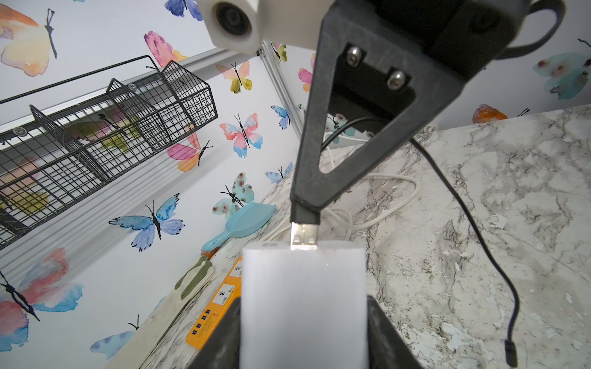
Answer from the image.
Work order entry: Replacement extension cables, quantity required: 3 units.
Q1. please estimate depth for the spot at column 111, row 209
Give it in centimeters.
A1. approx. 43.8 centimetres

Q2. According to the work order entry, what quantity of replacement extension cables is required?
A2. 3 units

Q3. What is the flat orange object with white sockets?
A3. A power strip

Q4. What distance is there between the spot at column 245, row 274 and the black plug near column 305, row 214? Give it in centimeters.
A4. approx. 2.9 centimetres

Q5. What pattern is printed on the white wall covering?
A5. Colourful butterflies

Q6. What's the camera's distance to the black plug near column 305, row 214? Give it in centimeters.
A6. approx. 7.8 centimetres

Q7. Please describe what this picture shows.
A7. A black mechanical bracket and a pale block appear in the foreground, with cables, a few household items and a wire rack around a decorated wall and tabletop.

